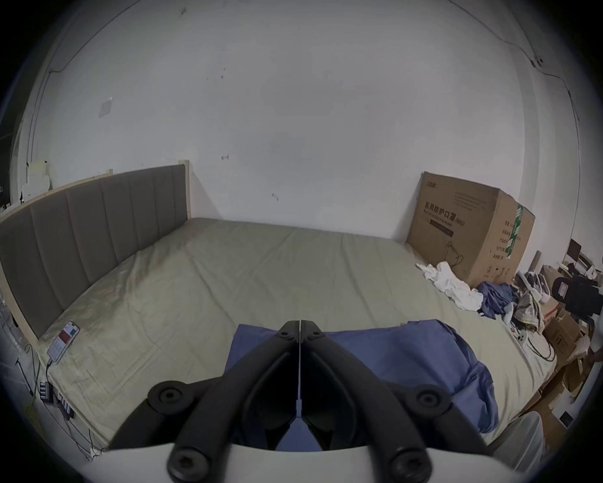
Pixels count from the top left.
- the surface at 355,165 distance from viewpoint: 1018 millimeters.
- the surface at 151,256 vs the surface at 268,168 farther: The surface at 268,168.
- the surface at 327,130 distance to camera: 940 millimeters.
